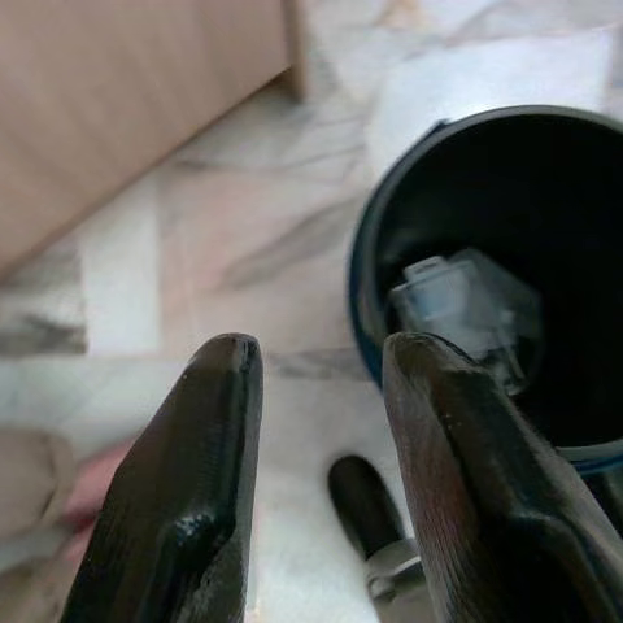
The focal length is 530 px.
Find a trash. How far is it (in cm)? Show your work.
Position in the image: (465, 308)
Opposite edges: (407, 269), (542, 351)
Size in the image = √((542 − 407)² + (351 − 269)²) = 158 px
True size ≈ 19.4 cm
Distance from the camera = focal length × true size / size in the image = 530 × 19.4 / 158 = 65.1 cm
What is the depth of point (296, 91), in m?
0.79
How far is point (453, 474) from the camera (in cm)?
6.5
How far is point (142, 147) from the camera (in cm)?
68.0
